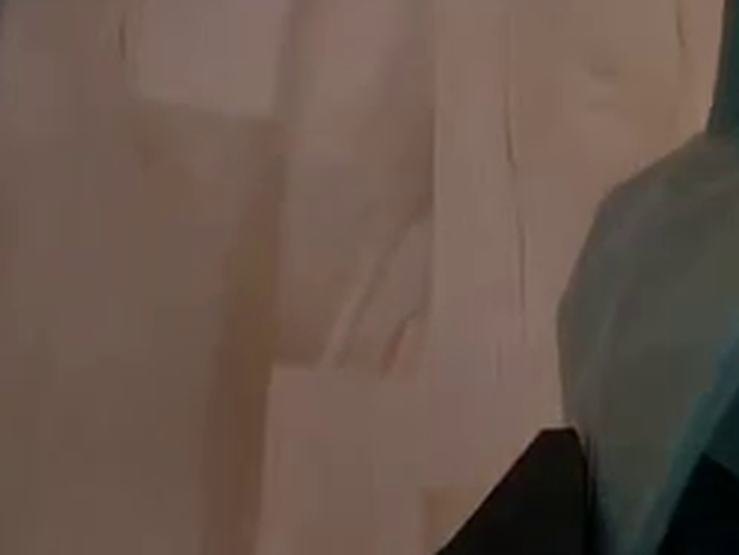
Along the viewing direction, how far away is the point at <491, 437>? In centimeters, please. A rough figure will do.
Around 29 cm.
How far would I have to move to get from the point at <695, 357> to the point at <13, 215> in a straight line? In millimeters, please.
Close to 242 mm.
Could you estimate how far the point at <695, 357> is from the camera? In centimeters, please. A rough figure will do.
Around 8 cm.
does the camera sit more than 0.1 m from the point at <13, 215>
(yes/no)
Yes
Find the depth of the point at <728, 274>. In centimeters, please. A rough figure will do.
9 cm.
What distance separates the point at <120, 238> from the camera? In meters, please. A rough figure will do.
Approximately 0.29 m.
